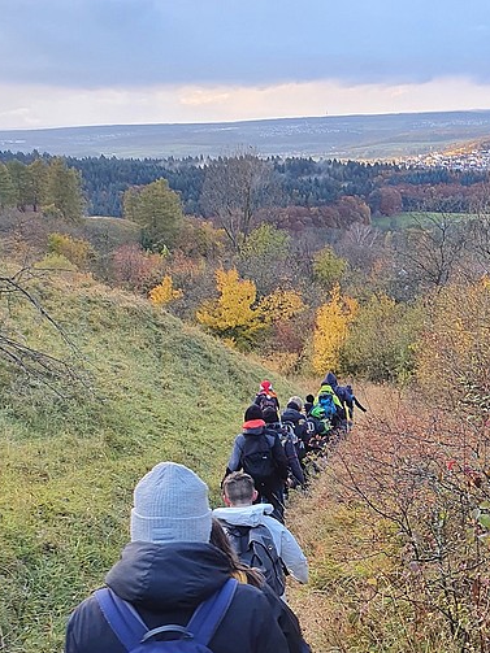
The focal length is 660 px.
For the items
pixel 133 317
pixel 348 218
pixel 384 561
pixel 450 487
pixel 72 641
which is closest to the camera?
pixel 72 641

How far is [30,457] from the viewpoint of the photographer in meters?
8.14

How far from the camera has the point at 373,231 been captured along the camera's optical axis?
7194 cm

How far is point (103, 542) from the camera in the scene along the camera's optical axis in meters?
6.80

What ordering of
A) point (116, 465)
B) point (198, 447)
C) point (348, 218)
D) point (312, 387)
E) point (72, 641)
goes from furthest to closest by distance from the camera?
point (348, 218), point (312, 387), point (198, 447), point (116, 465), point (72, 641)

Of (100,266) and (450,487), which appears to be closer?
(450,487)

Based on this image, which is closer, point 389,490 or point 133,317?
point 389,490

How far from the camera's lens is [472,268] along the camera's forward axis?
27.1 meters

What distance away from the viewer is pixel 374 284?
39.8m

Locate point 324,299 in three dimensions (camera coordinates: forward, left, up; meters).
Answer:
(39.04, -4.73, 1.63)

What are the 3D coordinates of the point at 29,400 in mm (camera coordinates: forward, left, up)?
(9929, 3242, -1114)

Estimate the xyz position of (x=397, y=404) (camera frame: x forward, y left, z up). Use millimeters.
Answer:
(12648, -2944, -1509)

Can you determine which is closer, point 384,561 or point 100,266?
point 384,561

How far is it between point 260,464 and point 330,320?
21.6m

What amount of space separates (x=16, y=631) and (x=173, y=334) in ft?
41.0

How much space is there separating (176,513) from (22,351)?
8614mm

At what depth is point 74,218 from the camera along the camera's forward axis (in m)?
63.8

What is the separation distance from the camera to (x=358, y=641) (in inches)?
179

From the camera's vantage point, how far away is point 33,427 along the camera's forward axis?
931 cm

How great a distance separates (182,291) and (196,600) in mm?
36052

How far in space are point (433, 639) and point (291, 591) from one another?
6.92ft

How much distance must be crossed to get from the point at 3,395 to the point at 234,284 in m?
22.6

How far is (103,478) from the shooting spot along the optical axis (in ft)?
27.7
